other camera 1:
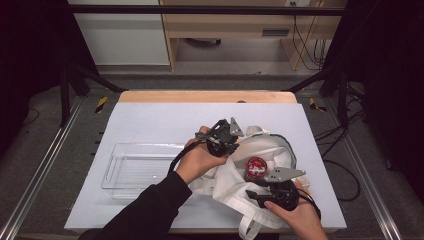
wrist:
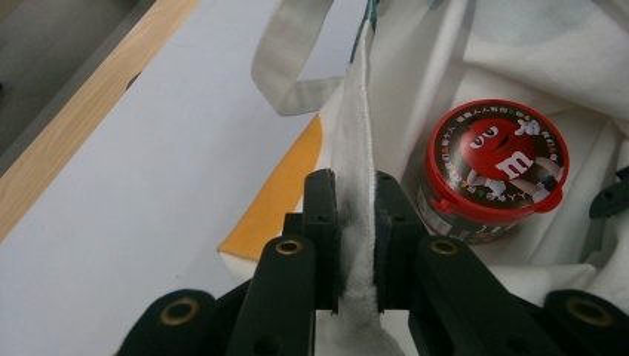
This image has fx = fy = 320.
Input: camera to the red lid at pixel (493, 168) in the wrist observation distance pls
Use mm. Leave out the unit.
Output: 154
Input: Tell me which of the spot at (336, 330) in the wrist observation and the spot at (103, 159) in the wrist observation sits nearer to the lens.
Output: spot at (336, 330) in the wrist observation
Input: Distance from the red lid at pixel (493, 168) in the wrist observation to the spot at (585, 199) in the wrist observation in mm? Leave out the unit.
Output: 100
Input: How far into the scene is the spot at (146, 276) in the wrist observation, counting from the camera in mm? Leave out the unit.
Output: 249
